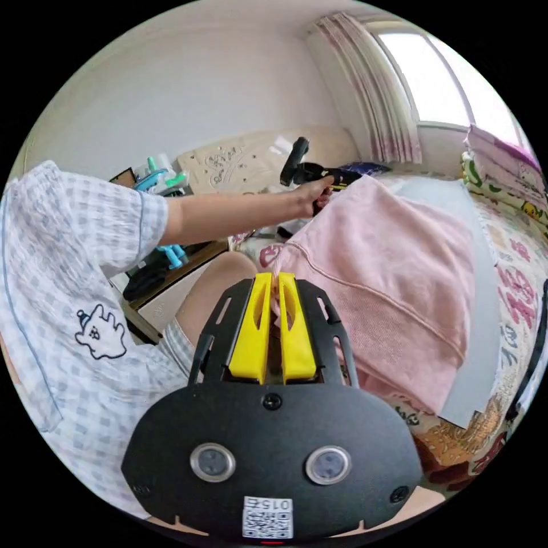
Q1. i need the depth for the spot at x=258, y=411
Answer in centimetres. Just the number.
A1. 4.2

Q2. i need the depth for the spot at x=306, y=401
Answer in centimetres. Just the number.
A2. 4.4

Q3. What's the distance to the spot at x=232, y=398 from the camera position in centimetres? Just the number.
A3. 4.5

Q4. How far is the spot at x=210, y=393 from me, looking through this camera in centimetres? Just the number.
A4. 4.6

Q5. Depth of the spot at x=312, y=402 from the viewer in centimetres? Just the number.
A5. 4.4

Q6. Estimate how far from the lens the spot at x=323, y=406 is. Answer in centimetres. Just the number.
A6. 4.2

